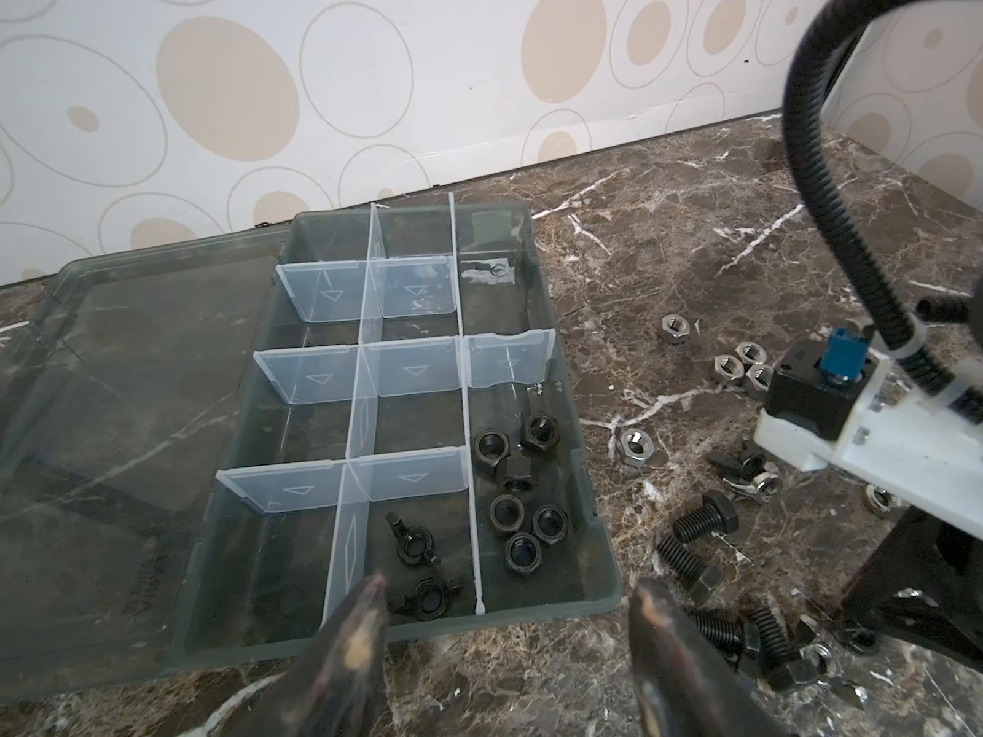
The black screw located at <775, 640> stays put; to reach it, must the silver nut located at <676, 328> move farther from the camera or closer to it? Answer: closer
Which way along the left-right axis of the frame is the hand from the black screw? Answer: left
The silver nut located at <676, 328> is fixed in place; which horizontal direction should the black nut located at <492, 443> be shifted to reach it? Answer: right
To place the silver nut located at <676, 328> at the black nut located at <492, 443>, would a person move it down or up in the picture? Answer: down
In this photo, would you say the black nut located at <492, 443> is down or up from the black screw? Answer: up
